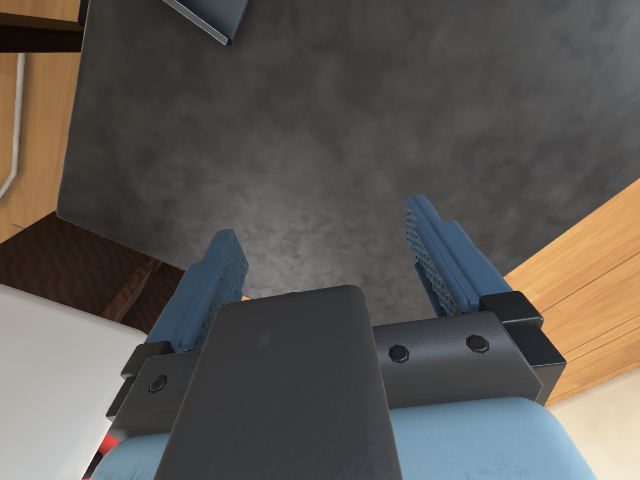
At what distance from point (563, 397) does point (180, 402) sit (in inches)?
124.98

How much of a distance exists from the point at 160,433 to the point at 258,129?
348 mm

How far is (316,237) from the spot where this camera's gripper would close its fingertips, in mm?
291

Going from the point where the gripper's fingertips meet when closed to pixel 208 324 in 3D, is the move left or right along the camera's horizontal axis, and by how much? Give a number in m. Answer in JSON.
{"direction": "left", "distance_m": 0.046}

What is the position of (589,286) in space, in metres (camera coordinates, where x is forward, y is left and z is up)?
(1.525, -1.486, -0.256)

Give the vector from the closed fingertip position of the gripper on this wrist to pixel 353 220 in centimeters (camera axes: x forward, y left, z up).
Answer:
(27.4, -5.2, 2.7)

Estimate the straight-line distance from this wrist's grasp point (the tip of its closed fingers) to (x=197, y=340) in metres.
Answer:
0.083

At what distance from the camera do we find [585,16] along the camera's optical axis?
295 mm

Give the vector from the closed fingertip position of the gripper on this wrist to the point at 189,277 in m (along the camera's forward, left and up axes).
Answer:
(-0.036, 0.058, -0.020)

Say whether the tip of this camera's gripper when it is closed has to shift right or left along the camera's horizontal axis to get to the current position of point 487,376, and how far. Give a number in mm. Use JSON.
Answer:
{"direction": "right", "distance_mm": 34}

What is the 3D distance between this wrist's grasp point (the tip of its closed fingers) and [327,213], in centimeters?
26.9

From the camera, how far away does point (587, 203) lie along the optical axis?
1.384ft

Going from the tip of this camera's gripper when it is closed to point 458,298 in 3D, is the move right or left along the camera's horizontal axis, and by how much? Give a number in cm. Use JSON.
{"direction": "right", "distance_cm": 4.3}

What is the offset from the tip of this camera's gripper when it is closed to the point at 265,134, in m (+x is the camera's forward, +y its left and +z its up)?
(0.200, 0.071, 0.133)

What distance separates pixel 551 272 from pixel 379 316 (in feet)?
4.678

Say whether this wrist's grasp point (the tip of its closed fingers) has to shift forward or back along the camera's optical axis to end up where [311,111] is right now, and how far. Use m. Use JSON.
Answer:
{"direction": "forward", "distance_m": 0.185}

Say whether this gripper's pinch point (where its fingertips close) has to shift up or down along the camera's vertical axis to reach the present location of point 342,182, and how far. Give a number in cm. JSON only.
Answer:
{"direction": "up", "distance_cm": 7.9}

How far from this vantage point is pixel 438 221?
120 mm

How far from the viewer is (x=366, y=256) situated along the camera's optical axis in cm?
47.3

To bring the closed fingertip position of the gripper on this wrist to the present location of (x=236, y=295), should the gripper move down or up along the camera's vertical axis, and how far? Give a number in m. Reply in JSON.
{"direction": "down", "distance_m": 0.032}
